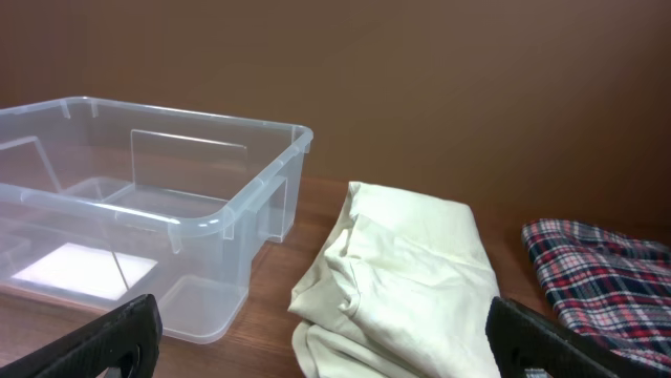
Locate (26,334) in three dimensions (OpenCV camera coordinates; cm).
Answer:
(-26.6, 12.7, 29.3)

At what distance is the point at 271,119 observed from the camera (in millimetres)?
610

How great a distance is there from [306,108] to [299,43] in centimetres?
10.5

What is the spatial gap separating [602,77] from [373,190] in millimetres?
377

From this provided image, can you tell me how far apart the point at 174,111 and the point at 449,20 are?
16.47 inches

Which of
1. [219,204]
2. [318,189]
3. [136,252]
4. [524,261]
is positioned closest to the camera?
[136,252]

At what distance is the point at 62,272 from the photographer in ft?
0.993

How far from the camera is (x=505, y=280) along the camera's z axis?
413mm

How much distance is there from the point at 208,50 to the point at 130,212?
1.401ft

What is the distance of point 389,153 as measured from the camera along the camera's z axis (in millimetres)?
600

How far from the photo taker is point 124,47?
602 millimetres

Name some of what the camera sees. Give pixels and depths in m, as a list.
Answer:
- cream folded cloth (404,277): 0.295 m

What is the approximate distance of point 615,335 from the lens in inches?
12.49

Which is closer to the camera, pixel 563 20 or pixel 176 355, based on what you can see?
pixel 176 355

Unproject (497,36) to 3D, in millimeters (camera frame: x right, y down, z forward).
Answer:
(239, -219, 488)

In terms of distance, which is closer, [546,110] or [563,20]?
[563,20]

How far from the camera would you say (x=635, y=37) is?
459mm

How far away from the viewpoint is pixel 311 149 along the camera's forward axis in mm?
622
